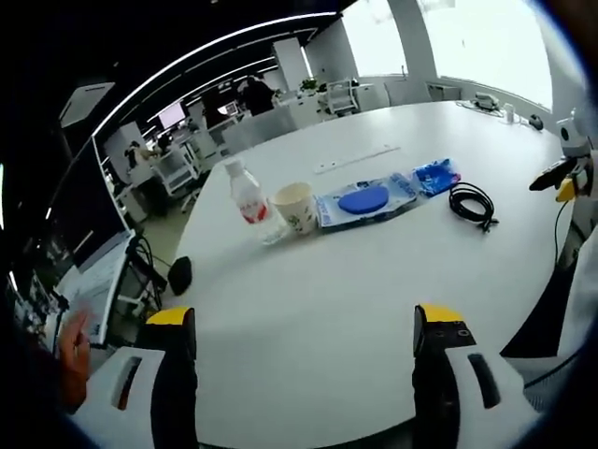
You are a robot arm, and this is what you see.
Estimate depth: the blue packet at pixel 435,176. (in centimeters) The distance between the lens and the blue packet at pixel 435,176 is 38.0 centimeters.
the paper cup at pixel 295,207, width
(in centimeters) The physical width of the paper cup at pixel 295,207 comes out to 6.3 centimeters.
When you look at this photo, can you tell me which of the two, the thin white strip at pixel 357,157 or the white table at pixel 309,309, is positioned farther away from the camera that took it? Depth comparison of the thin white strip at pixel 357,157 and the white table at pixel 309,309: the farther is the thin white strip.
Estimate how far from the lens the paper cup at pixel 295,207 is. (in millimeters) From the viewpoint of this photo, the paper cup at pixel 295,207 is 333 millimeters away.
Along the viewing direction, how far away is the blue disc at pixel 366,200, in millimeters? The blue disc at pixel 366,200 is at a depth of 384 millimeters.
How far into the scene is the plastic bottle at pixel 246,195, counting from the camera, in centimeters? The camera is separated from the plastic bottle at pixel 246,195 by 31.2 centimeters.
